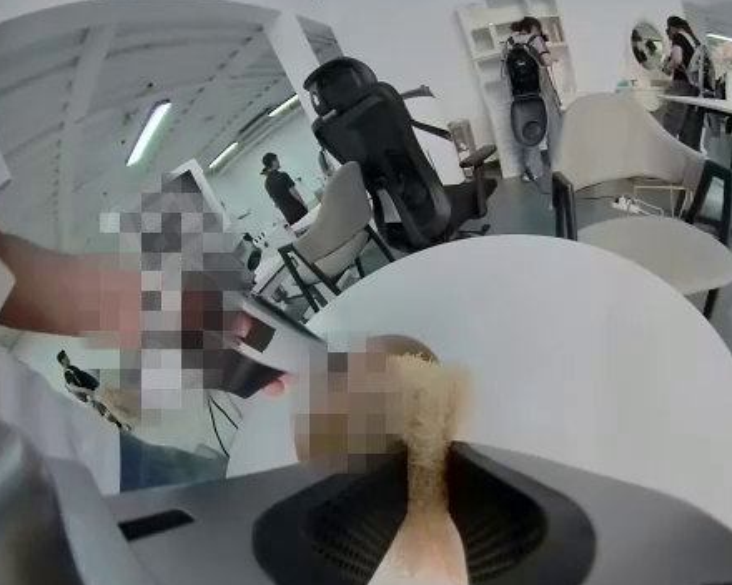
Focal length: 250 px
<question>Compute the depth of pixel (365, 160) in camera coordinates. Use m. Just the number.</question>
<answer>1.003</answer>
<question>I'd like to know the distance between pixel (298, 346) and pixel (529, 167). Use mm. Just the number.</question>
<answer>2643</answer>
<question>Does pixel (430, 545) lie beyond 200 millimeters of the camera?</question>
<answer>no</answer>
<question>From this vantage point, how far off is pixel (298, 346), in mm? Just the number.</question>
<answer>172</answer>
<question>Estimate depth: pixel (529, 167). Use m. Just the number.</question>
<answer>1.927</answer>
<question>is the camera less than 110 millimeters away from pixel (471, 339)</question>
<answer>no</answer>
